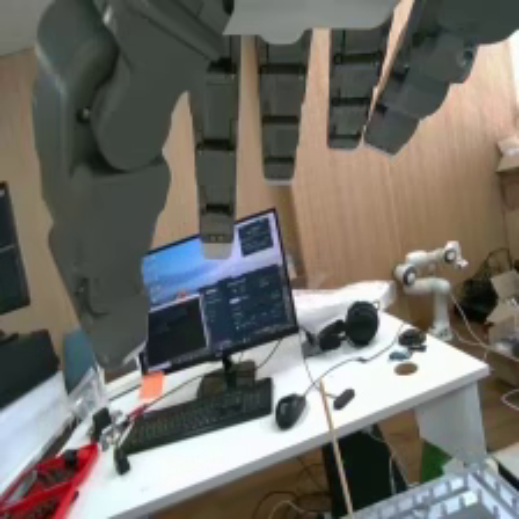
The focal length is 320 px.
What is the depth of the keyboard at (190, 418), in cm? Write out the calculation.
Physical size ≈ 42.1 cm
Edges: (129, 436), (272, 395)
Size in pixels = √((272 − 129)² + (436 − 395)²) = 149 px
Distance = focal length × physical size ÷ size in pixels = 320 × 42.1 ÷ 149 = 90.4 cm
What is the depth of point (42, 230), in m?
2.621
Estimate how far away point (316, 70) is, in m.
2.597
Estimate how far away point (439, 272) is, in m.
2.847
